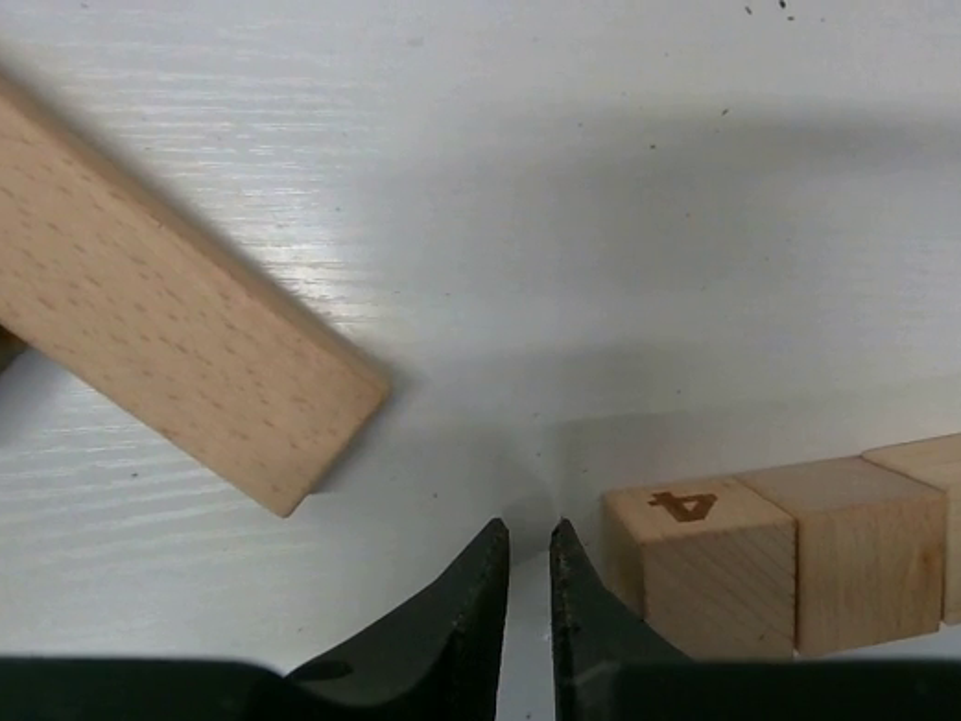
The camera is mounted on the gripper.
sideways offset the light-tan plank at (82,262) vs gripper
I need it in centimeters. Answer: 7.0 cm left
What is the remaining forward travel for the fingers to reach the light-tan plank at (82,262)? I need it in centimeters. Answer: approx. 1.3 cm
